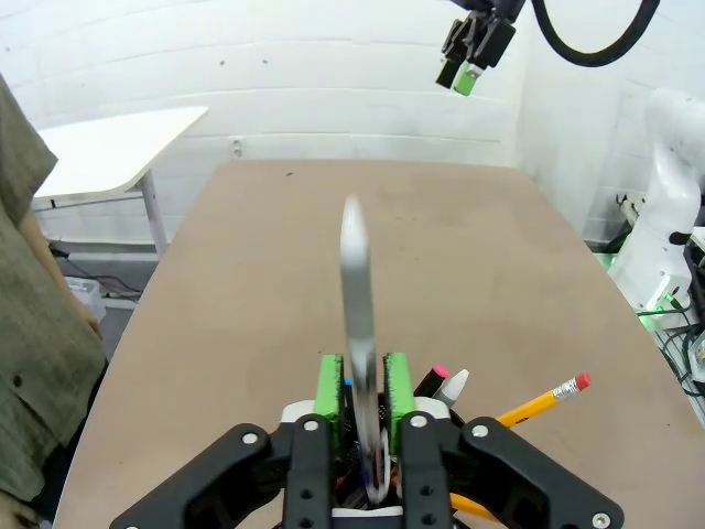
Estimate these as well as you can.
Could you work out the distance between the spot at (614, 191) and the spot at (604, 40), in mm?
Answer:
861 mm
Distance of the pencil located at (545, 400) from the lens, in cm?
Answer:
15.9 cm
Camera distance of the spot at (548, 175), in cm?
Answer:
160.6 cm
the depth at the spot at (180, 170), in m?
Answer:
1.686 m
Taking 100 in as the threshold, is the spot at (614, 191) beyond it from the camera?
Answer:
no
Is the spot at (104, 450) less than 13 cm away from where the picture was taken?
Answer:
no
